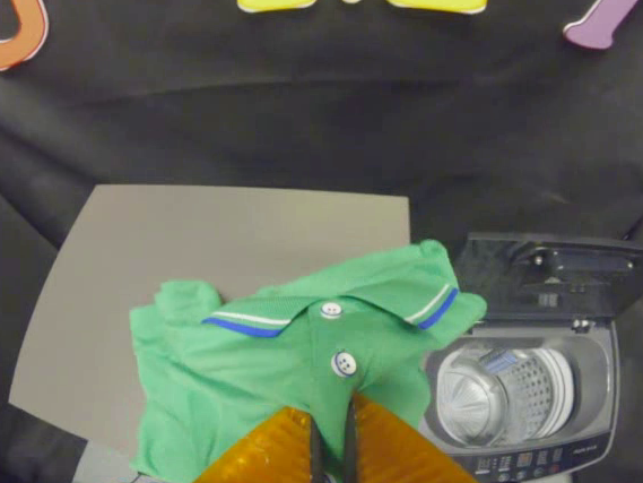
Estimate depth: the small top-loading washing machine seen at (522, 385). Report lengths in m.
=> 0.494
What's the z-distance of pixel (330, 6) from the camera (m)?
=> 0.417
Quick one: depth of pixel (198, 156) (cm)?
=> 72.7
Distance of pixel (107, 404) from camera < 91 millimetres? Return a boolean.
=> False
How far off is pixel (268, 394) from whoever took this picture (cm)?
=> 13.4
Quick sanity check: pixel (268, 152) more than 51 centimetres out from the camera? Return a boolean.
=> True
